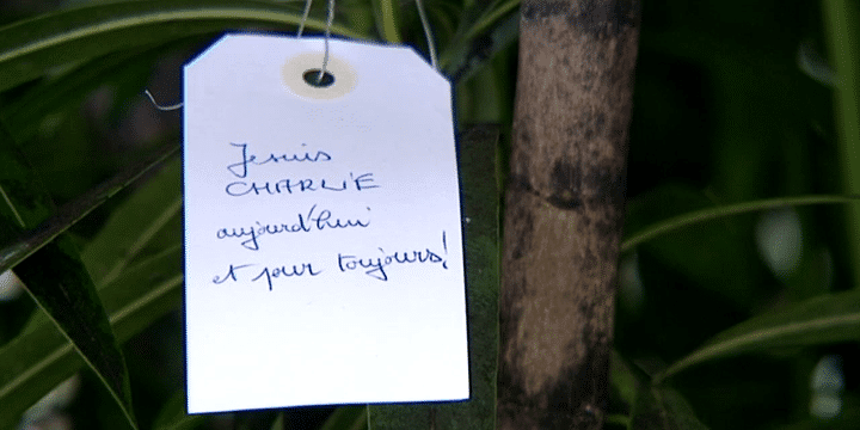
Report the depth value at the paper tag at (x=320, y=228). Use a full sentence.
Looking through the camera, the paper tag at (x=320, y=228) is about 32.1 centimeters away.
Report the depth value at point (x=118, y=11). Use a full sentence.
Looking through the camera, point (x=118, y=11) is about 39.8 centimeters away.
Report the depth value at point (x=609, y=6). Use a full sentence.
Looking through the camera, point (x=609, y=6) is about 32.5 centimeters away.
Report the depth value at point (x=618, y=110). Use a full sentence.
Looking through the camera, point (x=618, y=110) is about 33.2 centimeters away.
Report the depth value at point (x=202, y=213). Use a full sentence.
Looking through the camera, point (x=202, y=213) is about 31.9 centimeters away.
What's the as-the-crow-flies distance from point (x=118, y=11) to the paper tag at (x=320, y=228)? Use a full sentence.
Point (x=118, y=11) and the paper tag at (x=320, y=228) sit about 12.5 centimeters from each other.
